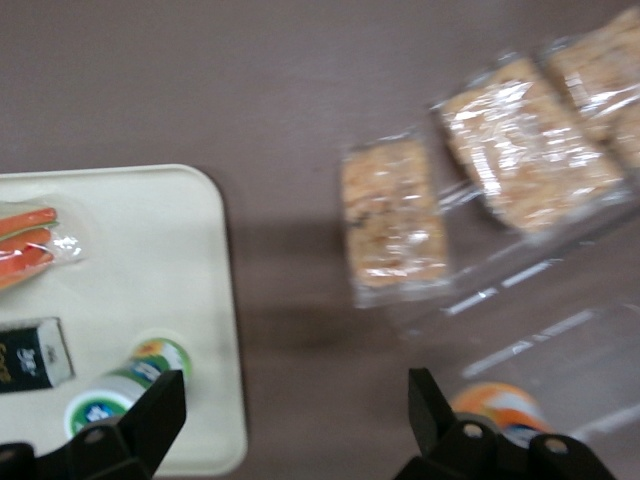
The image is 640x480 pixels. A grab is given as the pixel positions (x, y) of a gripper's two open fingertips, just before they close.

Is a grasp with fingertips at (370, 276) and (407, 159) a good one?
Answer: No

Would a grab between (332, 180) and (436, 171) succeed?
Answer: Yes

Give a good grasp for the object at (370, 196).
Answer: [[330, 223], [450, 208]]

